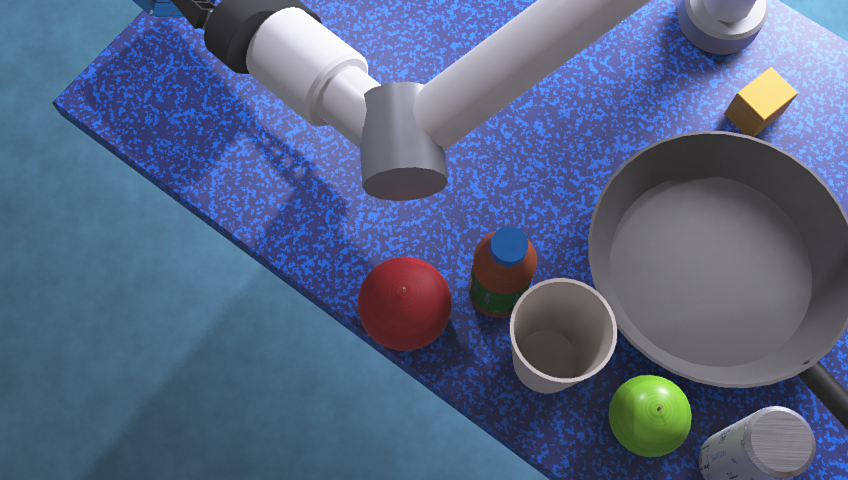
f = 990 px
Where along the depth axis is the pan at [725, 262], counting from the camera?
Around 91.4 cm

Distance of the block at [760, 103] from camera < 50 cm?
No

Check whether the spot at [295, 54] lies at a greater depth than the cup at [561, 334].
No

